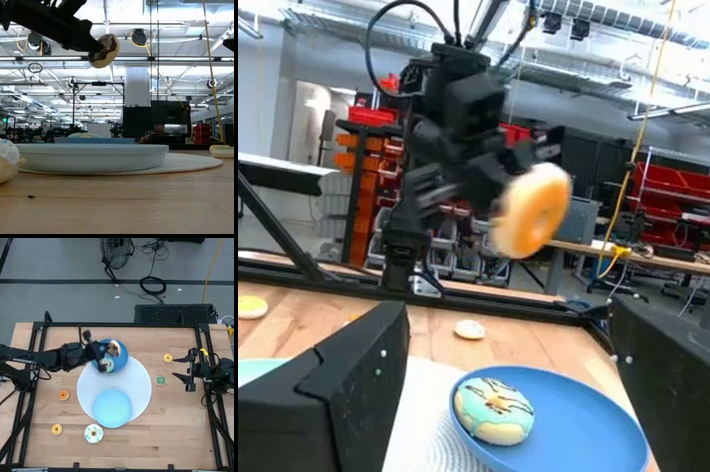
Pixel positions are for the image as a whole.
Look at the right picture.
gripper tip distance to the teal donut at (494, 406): 33.0 centimetres
